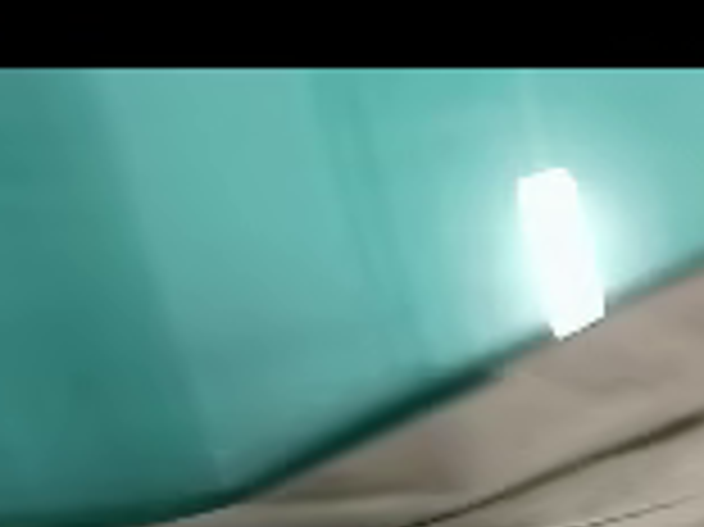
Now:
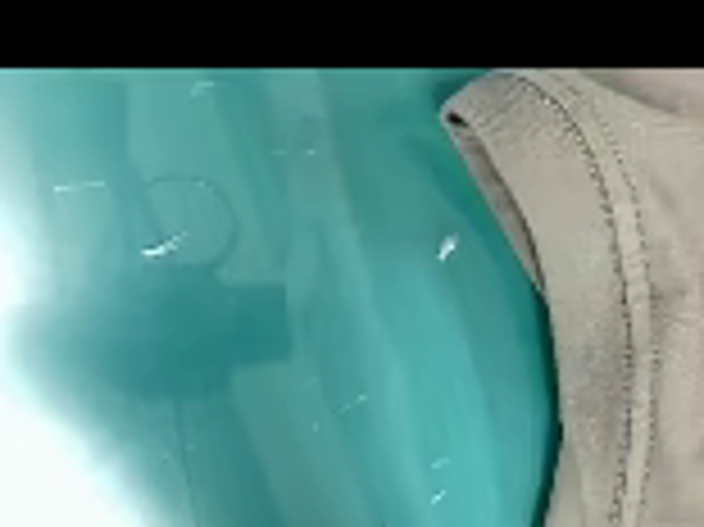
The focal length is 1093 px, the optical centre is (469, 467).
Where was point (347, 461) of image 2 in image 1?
out of view
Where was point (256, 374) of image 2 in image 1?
out of view
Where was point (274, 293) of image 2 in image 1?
out of view
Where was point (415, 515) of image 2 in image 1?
out of view
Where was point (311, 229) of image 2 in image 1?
out of view
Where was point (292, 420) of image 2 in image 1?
out of view
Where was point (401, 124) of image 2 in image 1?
out of view
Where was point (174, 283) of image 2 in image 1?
out of view
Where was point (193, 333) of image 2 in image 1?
out of view
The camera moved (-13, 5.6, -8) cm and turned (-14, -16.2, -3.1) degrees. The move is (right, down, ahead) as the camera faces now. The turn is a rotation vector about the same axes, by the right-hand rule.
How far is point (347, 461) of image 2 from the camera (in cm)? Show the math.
In image 1: out of view, so can't triangulate
Estimated depth ≈ 32.2 cm
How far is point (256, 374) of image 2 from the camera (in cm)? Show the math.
In image 1: out of view, so can't triangulate
Estimated depth ≈ 30.7 cm
